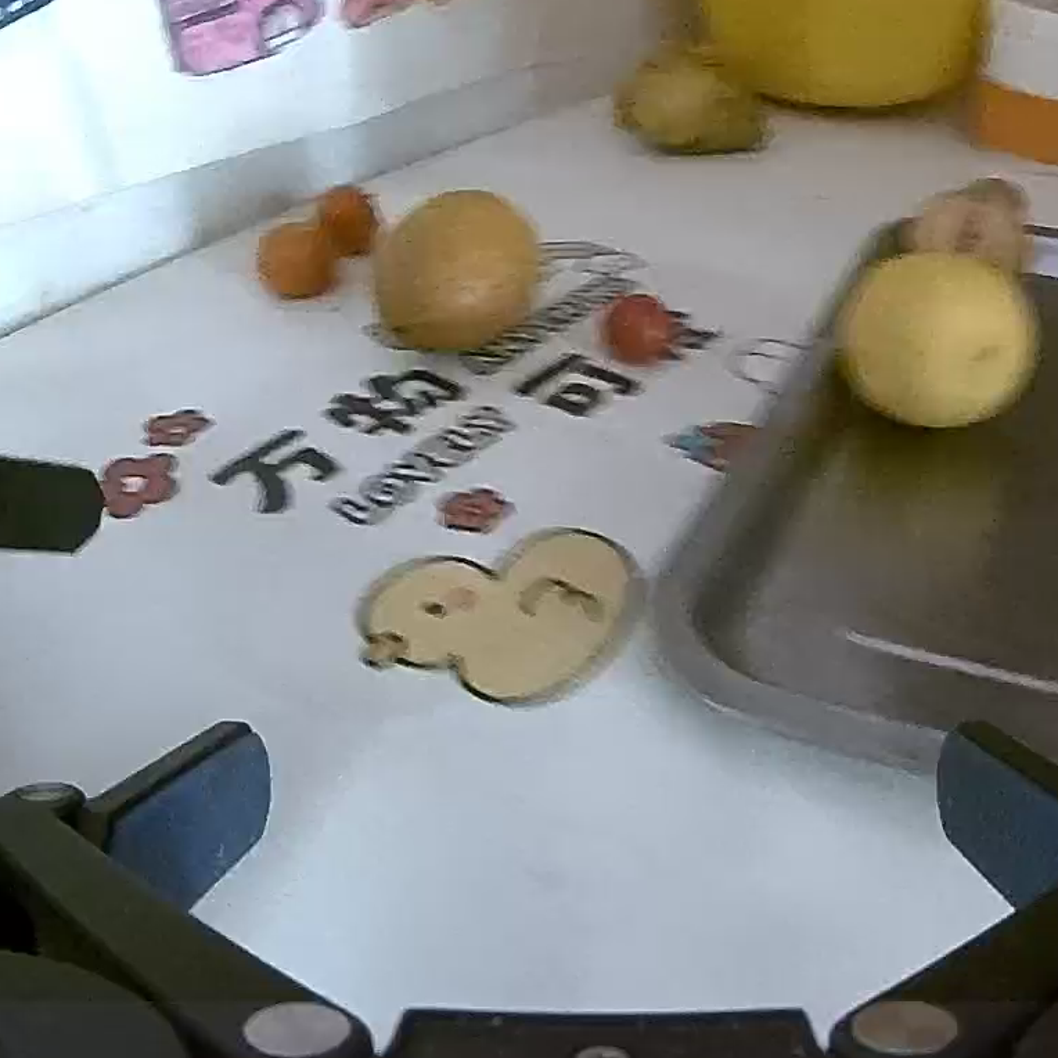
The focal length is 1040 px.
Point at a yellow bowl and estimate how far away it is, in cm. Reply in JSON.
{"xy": [835, 28], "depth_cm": 51.7}
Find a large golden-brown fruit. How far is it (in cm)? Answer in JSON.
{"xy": [457, 266], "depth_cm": 32.5}
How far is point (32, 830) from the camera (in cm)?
7.6
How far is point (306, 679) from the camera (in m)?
0.234
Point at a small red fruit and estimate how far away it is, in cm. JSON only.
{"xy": [634, 326], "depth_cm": 34.2}
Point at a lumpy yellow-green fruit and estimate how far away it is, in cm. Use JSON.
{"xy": [693, 111], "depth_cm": 49.3}
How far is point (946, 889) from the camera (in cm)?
18.8
